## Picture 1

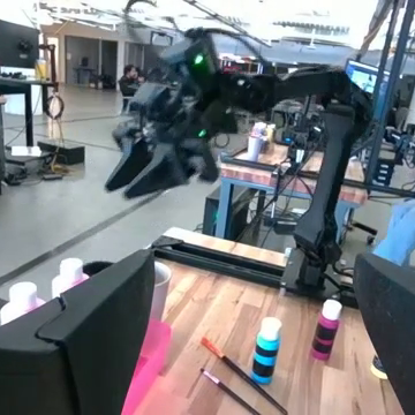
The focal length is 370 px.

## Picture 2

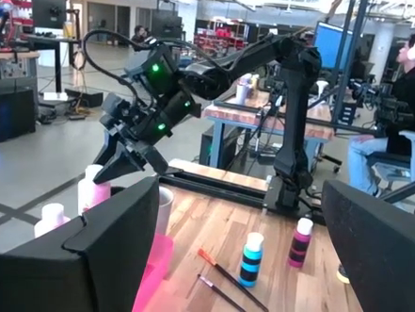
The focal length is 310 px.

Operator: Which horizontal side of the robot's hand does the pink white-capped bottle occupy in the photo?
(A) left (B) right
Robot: A
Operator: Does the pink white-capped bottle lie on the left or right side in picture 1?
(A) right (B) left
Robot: B
